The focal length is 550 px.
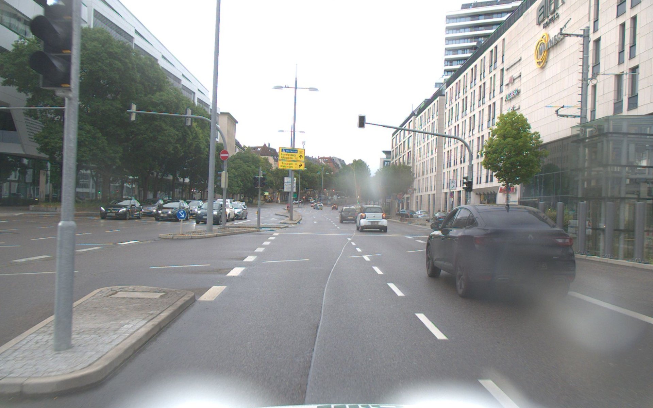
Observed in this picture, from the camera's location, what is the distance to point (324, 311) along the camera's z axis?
8123mm

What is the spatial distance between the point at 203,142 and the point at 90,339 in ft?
189

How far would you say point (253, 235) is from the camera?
2520 centimetres

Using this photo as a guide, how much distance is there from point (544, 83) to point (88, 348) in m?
51.3

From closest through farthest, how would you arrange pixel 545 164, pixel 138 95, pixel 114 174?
1. pixel 545 164
2. pixel 138 95
3. pixel 114 174

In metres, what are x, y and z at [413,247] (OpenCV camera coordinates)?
(3.02, 1.65, 20.28)

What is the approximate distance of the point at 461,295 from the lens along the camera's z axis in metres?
9.93

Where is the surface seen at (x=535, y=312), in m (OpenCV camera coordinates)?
(3.09, 1.62, 8.35)

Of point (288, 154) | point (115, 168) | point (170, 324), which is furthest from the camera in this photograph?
point (115, 168)

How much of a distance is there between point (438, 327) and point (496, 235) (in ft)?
6.33

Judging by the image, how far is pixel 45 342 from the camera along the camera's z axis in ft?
19.0

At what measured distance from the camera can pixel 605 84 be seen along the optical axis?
3962 cm

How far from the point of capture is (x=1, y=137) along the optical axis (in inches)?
2270

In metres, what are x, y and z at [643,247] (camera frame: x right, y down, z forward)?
(10.57, 1.50, 18.62)

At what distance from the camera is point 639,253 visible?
1860 cm

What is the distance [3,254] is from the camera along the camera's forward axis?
50.0 ft

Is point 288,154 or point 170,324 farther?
point 288,154

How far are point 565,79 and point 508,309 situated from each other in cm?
4256

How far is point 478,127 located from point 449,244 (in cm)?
6517

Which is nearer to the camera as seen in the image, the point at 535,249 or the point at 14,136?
the point at 535,249

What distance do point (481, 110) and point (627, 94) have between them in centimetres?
3491

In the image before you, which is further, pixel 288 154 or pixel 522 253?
pixel 288 154

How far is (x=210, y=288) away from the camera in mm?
10078
